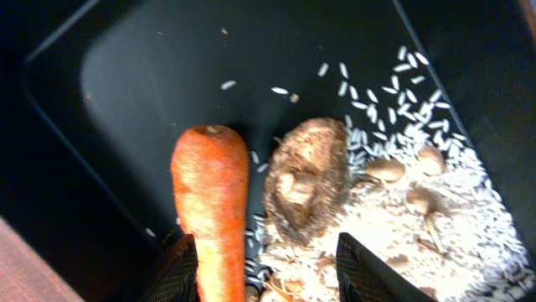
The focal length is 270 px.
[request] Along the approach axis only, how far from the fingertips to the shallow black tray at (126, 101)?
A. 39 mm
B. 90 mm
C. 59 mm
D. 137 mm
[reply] C
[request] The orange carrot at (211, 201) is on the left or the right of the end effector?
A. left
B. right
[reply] A
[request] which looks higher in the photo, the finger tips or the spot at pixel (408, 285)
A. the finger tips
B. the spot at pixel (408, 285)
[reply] A
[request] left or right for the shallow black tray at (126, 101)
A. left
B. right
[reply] A
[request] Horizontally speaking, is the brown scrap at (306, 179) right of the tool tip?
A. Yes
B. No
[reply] A
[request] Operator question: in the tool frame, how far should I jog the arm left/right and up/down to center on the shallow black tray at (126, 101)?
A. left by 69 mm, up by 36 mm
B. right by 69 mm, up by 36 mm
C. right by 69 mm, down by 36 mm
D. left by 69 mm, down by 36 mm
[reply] A
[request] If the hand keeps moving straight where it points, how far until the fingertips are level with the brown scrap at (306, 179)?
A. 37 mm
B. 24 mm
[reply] B
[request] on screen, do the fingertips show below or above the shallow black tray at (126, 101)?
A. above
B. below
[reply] B
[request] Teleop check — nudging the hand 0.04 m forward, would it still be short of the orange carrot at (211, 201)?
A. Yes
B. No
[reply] B
